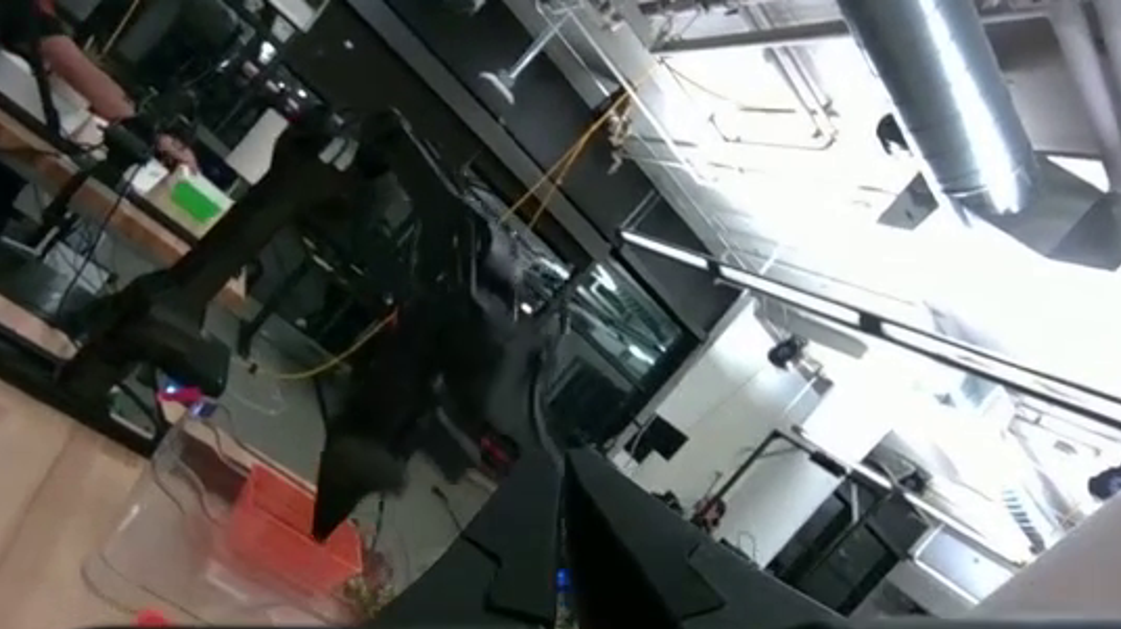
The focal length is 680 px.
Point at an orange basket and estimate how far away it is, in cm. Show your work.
Position in the image: (270, 542)
Edge pixels: (236, 505), (360, 564)
Size in pixels = √((360 - 236)² + (564 - 505)²) = 137 px
True size ≈ 15.4 cm
Distance from the camera = focal length × true size / size in pixels = 680 × 15.4 / 137 = 76.4 cm
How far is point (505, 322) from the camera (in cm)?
47.6
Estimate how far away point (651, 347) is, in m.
4.933
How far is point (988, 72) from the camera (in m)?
1.856
